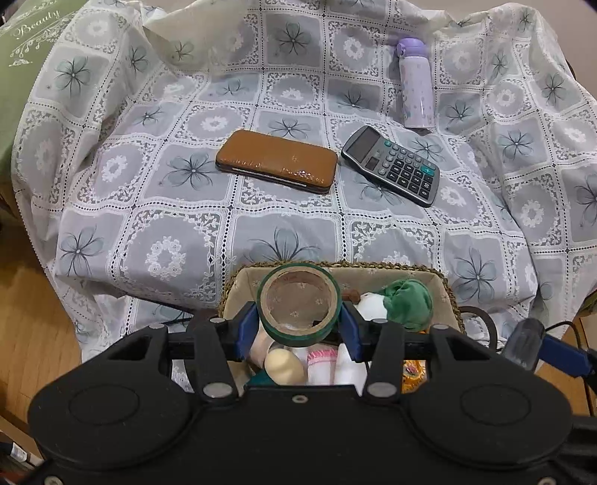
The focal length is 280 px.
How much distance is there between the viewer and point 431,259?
30.0 cm

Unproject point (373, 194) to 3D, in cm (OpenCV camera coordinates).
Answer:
(9.1, -6.2, 34.0)

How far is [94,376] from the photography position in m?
0.053

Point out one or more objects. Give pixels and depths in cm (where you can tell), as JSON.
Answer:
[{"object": "lilac flask", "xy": [416, 82], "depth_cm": 43.7}, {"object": "woven basket", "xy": [445, 288], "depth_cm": 27.3}, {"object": "brown case", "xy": [276, 159], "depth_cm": 34.1}, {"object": "flowered lace cloth", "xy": [187, 209]}, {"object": "grey calculator", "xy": [392, 164], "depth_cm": 38.2}]

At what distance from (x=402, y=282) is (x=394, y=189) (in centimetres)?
13.9

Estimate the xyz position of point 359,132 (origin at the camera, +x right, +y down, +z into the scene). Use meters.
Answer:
(0.090, -0.172, 0.402)

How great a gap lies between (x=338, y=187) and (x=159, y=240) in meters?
0.225

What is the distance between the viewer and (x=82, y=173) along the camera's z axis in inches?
11.97

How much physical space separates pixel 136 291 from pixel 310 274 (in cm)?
22.3

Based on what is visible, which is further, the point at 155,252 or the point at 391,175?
the point at 391,175

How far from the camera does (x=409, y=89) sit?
0.450 meters

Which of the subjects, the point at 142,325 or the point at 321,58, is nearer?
the point at 142,325

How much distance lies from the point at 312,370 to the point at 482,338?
0.237 m

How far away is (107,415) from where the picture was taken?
43 mm

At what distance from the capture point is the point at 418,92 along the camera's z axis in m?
0.444

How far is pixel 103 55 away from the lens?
0.950 ft

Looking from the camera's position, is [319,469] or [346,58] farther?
[346,58]

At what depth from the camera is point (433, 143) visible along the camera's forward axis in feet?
1.534
